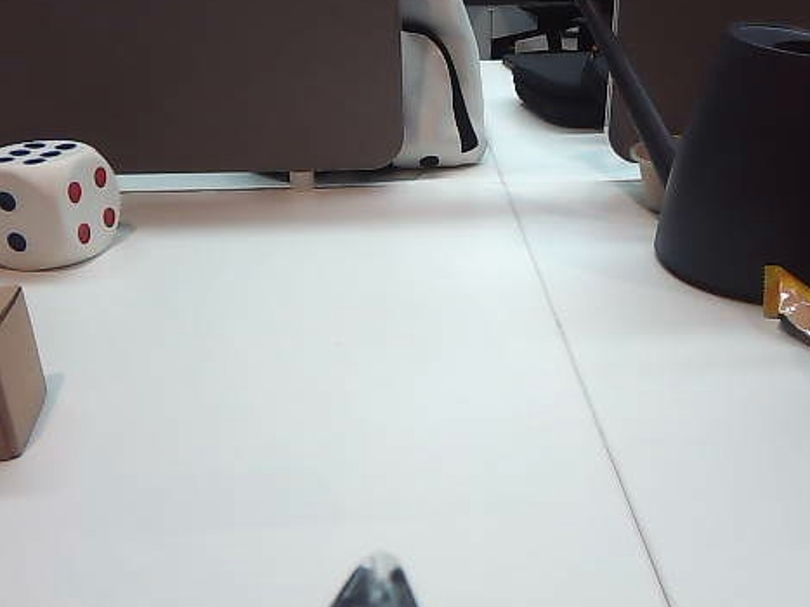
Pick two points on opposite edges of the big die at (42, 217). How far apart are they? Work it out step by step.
Physical size ≈ 10.0 cm
Opposite edges: (42, 141), (42, 267)
Apparent size = 267 - 141 = 126 px
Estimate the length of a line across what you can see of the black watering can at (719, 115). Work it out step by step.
Physical size ≈ 17.9 cm
Opposite edges: (657, 255), (761, 24)
Apparent size = sqrt((761 - 657)^2 + (255 - 24)^2) = 253 px
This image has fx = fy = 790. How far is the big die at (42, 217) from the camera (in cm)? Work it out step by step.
Depth = focal length * physical size / apparent size = 790 * 10.0 / 126 = 62.7 cm
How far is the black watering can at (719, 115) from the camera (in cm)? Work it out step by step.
Depth = focal length * physical size / apparent size = 790 * 17.9 / 253 = 55.9 cm
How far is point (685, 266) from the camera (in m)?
0.579
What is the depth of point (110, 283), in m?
0.580
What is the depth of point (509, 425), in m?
0.415
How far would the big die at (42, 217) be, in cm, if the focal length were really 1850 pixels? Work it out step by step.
Depth = focal length * physical size / apparent size = 1850 * 10.0 / 126 = 146.8 cm
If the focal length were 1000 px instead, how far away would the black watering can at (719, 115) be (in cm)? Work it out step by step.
Depth = focal length * physical size / apparent size = 1000 * 17.9 / 253 = 70.8 cm
